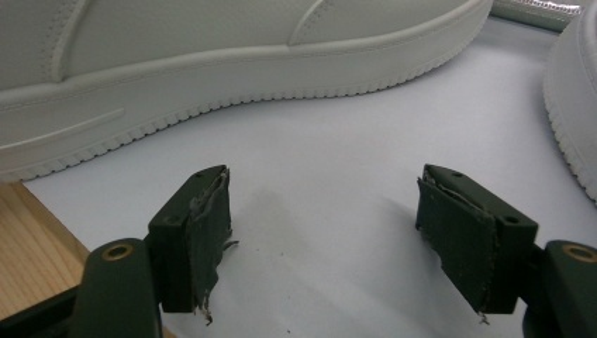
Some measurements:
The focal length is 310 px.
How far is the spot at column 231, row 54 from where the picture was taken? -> 11.6 cm
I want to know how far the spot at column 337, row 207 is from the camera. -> 11.1 cm
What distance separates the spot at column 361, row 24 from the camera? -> 12.3 cm
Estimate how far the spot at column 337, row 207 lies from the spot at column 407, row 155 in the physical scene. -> 4.0 cm
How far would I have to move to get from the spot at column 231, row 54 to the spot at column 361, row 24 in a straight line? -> 5.3 cm
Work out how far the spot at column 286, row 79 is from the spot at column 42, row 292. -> 12.2 cm
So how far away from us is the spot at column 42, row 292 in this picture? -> 10.8 cm
